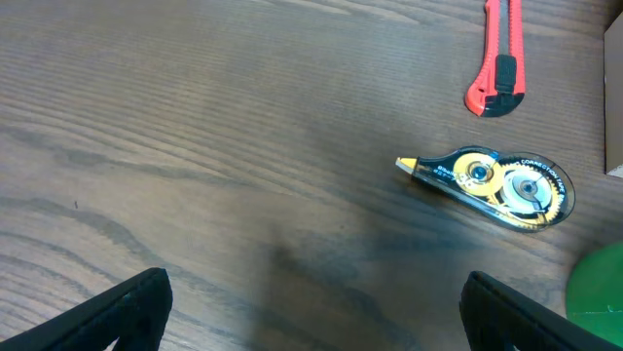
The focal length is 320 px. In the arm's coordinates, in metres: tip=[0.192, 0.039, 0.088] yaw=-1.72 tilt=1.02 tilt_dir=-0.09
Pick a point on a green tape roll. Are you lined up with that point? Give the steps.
Green tape roll: pixel (599, 287)
Going straight down, the gripper lands at: (325, 328)
Error right in the image ≈ 0.138 m
Error up in the image ≈ 0.017 m
Image right, in the arm's axes = (cos(yaw), sin(yaw)) = (cos(-1.72), sin(-1.72)) = (-0.149, -0.989)
Image up, in the arm's axes = (-sin(yaw), cos(yaw)) = (0.989, -0.149)
Move = error right × image right + error up × image up = 0.138 × (-0.149, -0.989) + 0.017 × (0.989, -0.149) = (-0.004, -0.139) m
Target = tip + move = (0.192, 0.039) + (-0.004, -0.139) = (0.188, -0.100) m
Distance to move = √((-0.004)² + (-0.139)²) = 0.139 m
Lined up (within 0.02 m)? 0.139 ≥ 0.02, so no
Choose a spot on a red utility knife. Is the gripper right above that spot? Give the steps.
Red utility knife: pixel (498, 58)
Going straight down, the gripper lands at: (325, 328)
Error right in the image ≈ 0.143 m
Error up in the image ≈ 0.195 m
Image right, in the arm's axes = (cos(yaw), sin(yaw)) = (cos(-1.72), sin(-1.72)) = (-0.149, -0.989)
Image up, in the arm's axes = (-sin(yaw), cos(yaw)) = (0.989, -0.149)
Move = error right × image right + error up × image up = 0.143 × (-0.149, -0.989) + 0.195 × (0.989, -0.149) = (0.172, -0.170) m
Target = tip + move = (0.192, 0.039) + (0.172, -0.170) = (0.364, -0.131) m
Distance to move = √(0.172² + (-0.170)²) = 0.242 m
Lined up (within 0.02 m)? 0.242 ≥ 0.02, so no
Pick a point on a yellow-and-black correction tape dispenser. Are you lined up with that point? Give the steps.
Yellow-and-black correction tape dispenser: pixel (496, 180)
Going straight down, the gripper lands at: (325, 328)
Error right in the image ≈ 0.111 m
Error up in the image ≈ 0.084 m
Image right, in the arm's axes = (cos(yaw), sin(yaw)) = (cos(-1.72), sin(-1.72)) = (-0.149, -0.989)
Image up, in the arm's axes = (-sin(yaw), cos(yaw)) = (0.989, -0.149)
Move = error right × image right + error up × image up = 0.111 × (-0.149, -0.989) + 0.084 × (0.989, -0.149) = (0.067, -0.122) m
Target = tip + move = (0.192, 0.039) + (0.067, -0.122) = (0.259, -0.083) m
Distance to move = √(0.067² + (-0.122)²) = 0.139 m
Lined up (within 0.02 m)? 0.139 ≥ 0.02, so no
